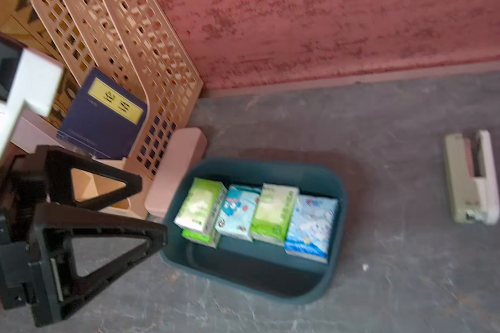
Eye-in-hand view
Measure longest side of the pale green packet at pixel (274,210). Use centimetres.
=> 7.7
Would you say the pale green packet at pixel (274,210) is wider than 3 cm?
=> yes
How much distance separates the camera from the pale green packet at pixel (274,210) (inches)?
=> 15.9
